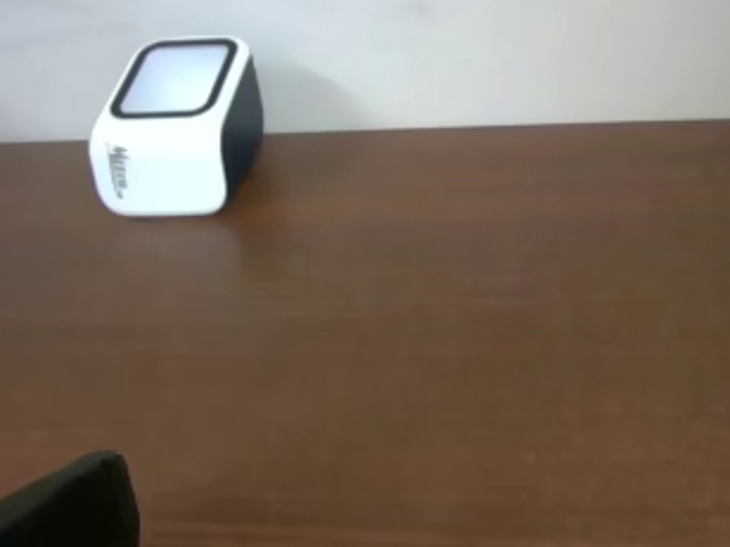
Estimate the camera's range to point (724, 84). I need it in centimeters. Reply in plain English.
It's roughly 56.3 cm from the lens.
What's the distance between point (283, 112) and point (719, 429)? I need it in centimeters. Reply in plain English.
Close to 45.4 cm.
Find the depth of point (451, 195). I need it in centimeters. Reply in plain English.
Close to 52.9 cm.
